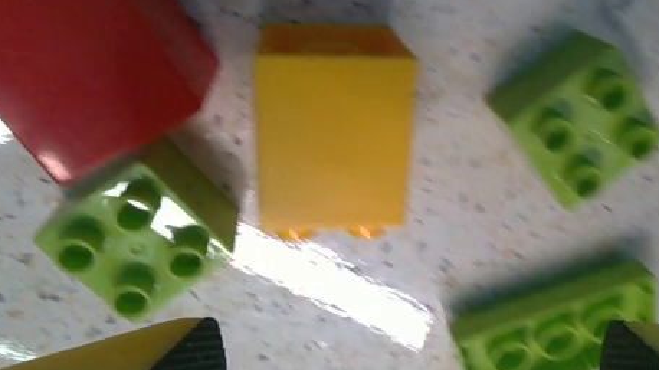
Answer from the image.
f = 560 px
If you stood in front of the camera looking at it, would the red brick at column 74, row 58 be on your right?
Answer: yes
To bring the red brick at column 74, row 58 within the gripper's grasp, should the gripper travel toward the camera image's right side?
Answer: no
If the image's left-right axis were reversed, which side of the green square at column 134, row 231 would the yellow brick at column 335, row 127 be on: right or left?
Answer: left
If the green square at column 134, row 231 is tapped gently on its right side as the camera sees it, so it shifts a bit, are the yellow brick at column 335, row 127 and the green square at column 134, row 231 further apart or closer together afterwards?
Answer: further apart
